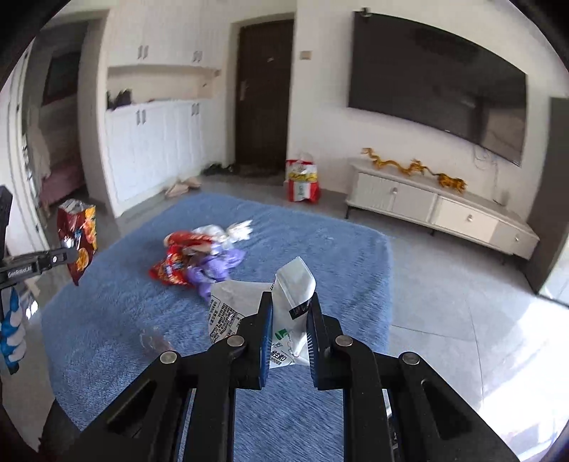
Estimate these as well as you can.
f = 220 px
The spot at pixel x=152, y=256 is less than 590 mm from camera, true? yes
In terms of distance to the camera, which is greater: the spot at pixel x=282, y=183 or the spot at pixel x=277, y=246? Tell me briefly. Farther: the spot at pixel x=282, y=183
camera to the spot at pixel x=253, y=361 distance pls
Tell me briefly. 72 mm from the camera.
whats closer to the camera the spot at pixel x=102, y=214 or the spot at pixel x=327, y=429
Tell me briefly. The spot at pixel x=327, y=429, by the look of it.
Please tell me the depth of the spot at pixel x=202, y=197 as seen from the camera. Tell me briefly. Estimated at 632 mm.
